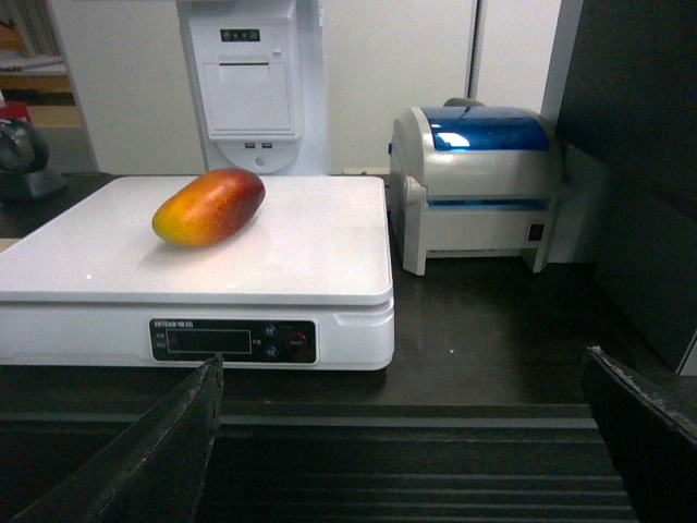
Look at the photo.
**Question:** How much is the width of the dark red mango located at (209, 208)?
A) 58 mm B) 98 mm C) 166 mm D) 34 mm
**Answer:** A

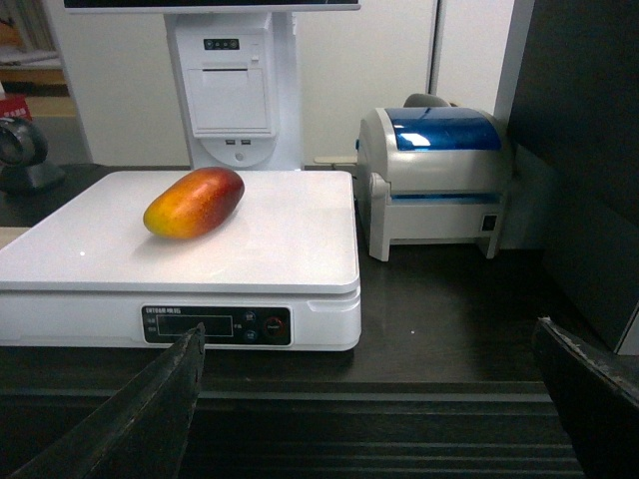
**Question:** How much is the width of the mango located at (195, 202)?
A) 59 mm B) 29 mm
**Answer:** A

